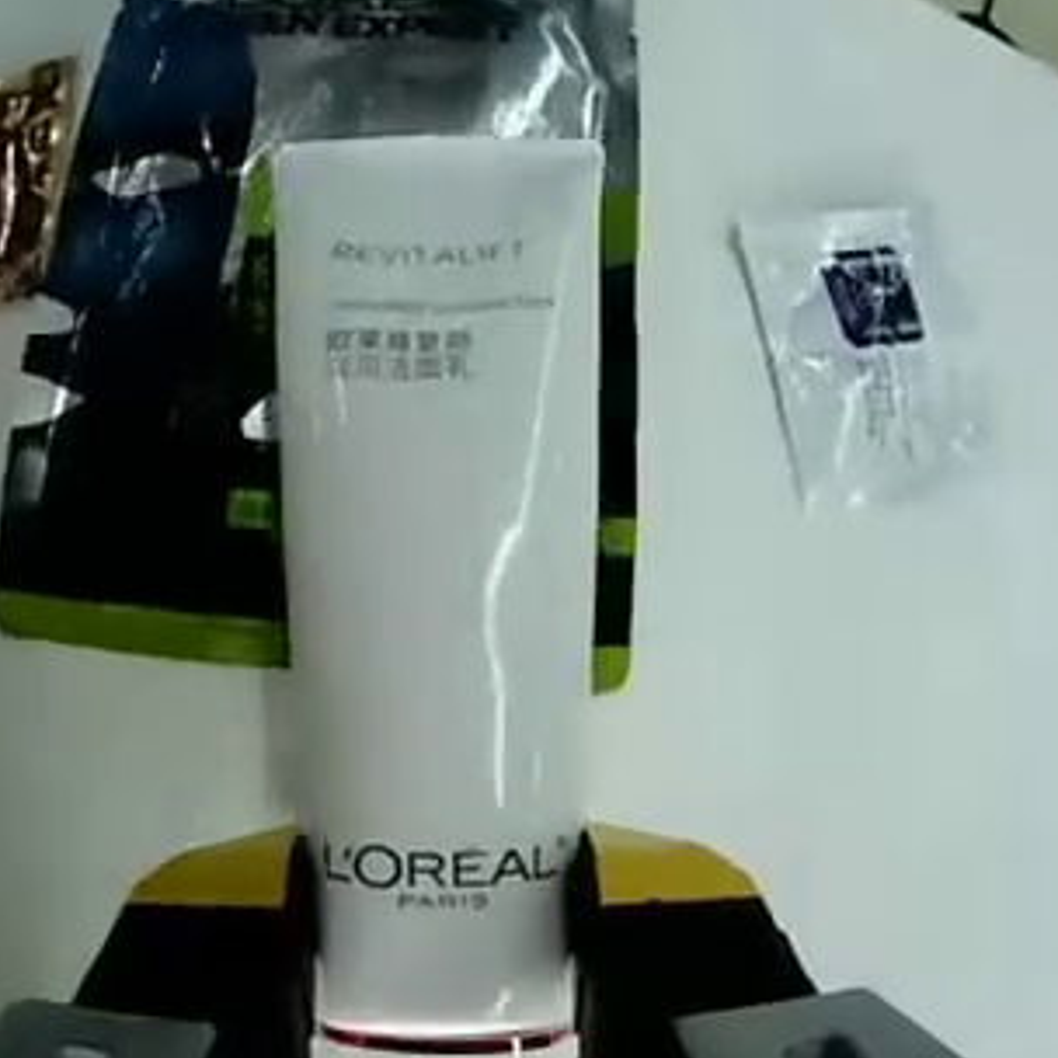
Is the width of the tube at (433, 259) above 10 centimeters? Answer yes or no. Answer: No.
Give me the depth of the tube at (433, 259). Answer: 11.8 centimeters.
